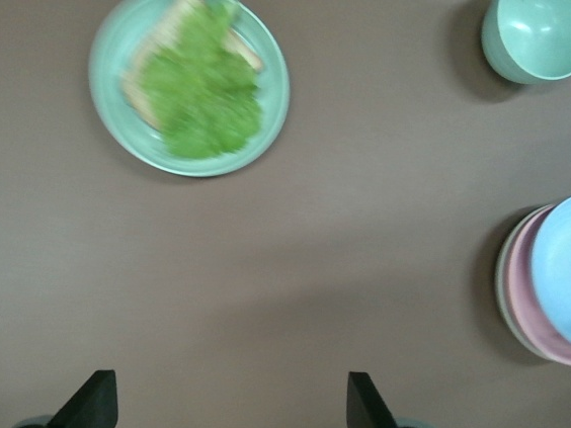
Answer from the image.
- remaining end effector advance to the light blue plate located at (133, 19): 26cm
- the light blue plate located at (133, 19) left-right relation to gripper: left
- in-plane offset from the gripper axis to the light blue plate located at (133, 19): left: 12cm, up: 28cm
